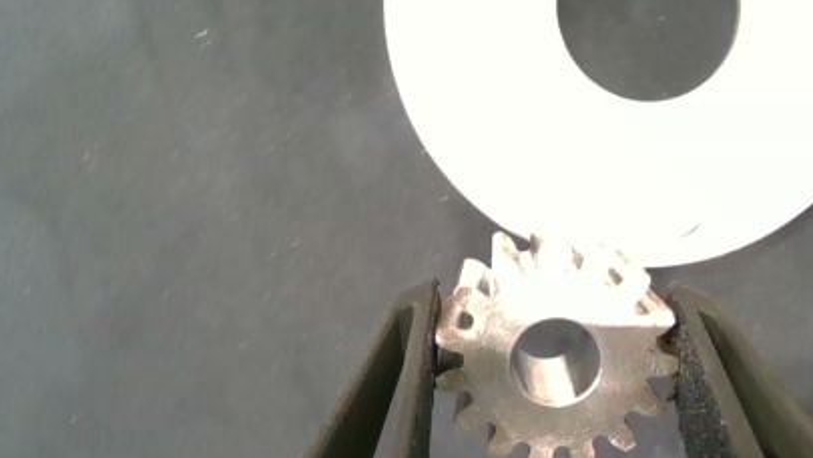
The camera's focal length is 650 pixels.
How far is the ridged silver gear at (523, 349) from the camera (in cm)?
10.9
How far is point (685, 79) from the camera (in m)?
0.18
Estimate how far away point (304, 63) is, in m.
0.18
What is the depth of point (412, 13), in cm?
17.1
